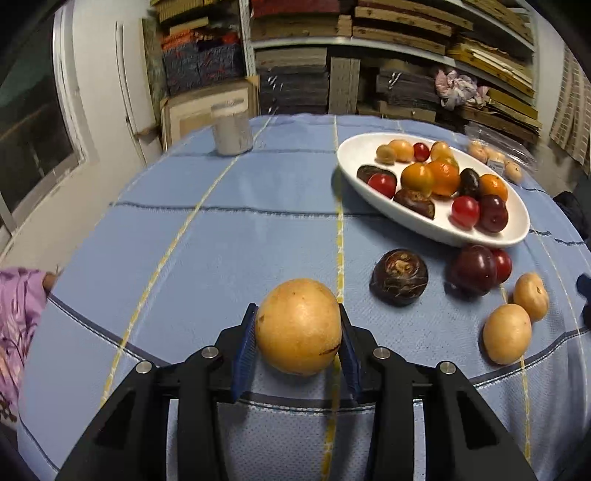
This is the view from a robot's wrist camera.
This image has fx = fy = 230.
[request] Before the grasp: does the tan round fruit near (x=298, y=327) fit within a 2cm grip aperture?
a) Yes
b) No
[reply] b
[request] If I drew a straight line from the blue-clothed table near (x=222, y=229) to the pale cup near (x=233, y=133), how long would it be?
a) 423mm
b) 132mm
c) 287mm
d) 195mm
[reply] d
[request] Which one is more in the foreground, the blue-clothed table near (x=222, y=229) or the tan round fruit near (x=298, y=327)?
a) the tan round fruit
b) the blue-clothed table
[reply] a
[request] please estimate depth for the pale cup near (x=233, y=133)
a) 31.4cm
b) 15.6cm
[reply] a
